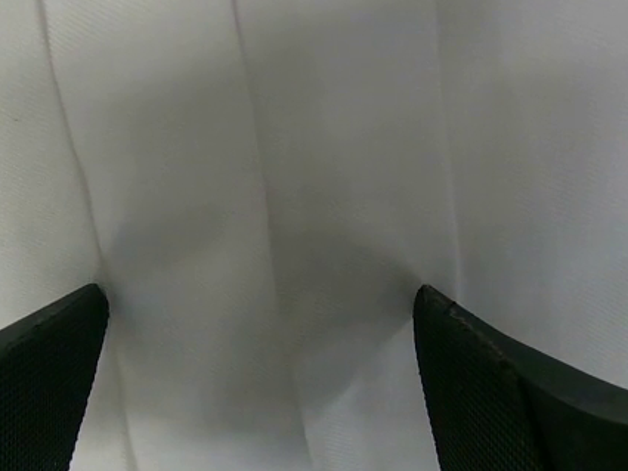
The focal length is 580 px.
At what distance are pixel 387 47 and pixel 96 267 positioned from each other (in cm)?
8.8

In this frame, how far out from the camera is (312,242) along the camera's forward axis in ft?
0.467

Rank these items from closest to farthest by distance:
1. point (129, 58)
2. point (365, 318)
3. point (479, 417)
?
point (479, 417), point (129, 58), point (365, 318)

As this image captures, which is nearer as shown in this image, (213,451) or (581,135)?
(581,135)

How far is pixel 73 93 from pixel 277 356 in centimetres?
8.2

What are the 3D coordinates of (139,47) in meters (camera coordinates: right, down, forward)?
(-0.039, -0.042, 0.126)

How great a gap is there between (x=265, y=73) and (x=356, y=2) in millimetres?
25

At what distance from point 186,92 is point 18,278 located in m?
0.065

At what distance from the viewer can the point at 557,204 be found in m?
0.141

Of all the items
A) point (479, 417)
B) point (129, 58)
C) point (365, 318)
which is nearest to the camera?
point (479, 417)

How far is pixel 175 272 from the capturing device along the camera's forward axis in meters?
0.144

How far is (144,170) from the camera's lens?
0.443ft

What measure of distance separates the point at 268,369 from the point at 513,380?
7.9 cm

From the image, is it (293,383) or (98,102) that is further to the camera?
(293,383)

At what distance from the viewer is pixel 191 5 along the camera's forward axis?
0.404 feet

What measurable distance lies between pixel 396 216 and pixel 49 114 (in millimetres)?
85

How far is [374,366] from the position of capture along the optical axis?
6.09 inches

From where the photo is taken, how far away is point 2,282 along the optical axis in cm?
14.4

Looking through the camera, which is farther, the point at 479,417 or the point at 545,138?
the point at 545,138

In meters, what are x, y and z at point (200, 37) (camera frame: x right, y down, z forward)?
(-0.025, -0.043, 0.125)

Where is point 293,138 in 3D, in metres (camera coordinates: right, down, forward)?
(-0.005, -0.022, 0.134)

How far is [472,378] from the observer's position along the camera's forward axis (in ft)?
0.349

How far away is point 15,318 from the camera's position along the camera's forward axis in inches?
5.78
